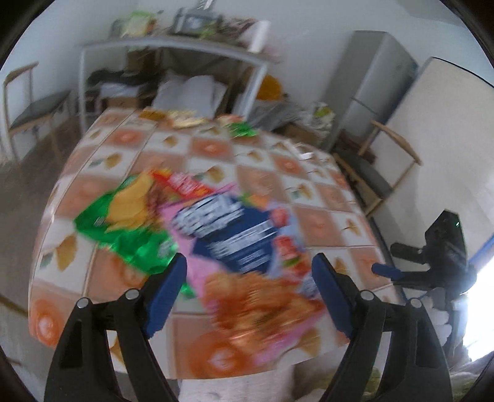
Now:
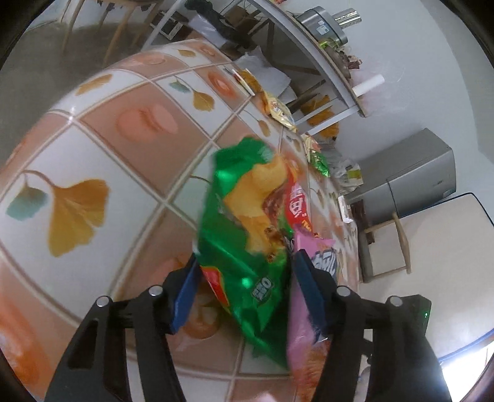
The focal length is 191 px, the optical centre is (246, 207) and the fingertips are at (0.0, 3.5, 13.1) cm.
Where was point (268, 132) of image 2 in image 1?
[174, 143]
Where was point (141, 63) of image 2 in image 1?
[70, 166]
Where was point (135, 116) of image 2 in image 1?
[77, 197]
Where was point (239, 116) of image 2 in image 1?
[144, 149]
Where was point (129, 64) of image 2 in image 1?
[65, 171]
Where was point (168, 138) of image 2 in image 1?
[96, 196]
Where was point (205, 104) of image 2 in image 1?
[115, 161]
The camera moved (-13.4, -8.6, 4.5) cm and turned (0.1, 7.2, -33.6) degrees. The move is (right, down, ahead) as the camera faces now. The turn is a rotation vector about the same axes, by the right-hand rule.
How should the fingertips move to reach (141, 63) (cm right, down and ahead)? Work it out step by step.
In image 1: (70, 166)
Lens distortion: too large to triangulate
Depth by eye ~ 14.7 cm
Right of the camera ~ -12.2 cm
Down from the camera ~ -16.7 cm
From the fingertips = (right, down, depth) - fingertips = (-12.2, -16.7, 14.7) - (0.0, 3.5, 13.1) = (-12.2, -20.2, 1.6) cm
If I closed now, would that point be between the fingertips? no
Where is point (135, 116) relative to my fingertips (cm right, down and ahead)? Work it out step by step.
In image 1: (77, 197)
Lens distortion: too large to triangulate
Depth by eye ~ 12.6 cm
Right of the camera ~ -9.3 cm
Down from the camera ~ -7.6 cm
From the fingertips = (right, down, depth) - fingertips = (-9.3, -7.6, 12.6) - (0.0, 3.5, 13.1) = (-9.3, -11.1, -0.5) cm
If I closed now, would that point be between the fingertips? no
